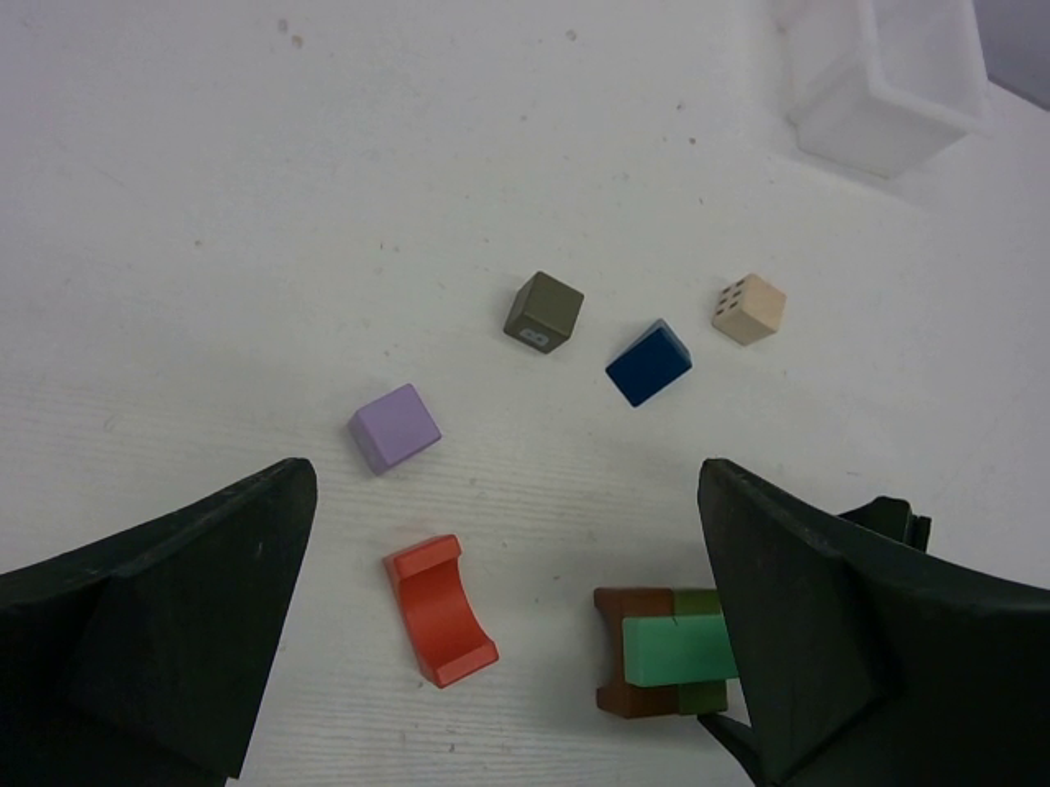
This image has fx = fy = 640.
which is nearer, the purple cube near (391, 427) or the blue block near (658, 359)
purple cube
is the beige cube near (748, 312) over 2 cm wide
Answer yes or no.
Yes
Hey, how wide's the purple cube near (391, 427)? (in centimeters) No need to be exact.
4
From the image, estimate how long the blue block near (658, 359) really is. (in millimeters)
44
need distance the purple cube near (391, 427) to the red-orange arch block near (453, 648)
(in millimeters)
102
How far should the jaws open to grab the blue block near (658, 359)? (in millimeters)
30
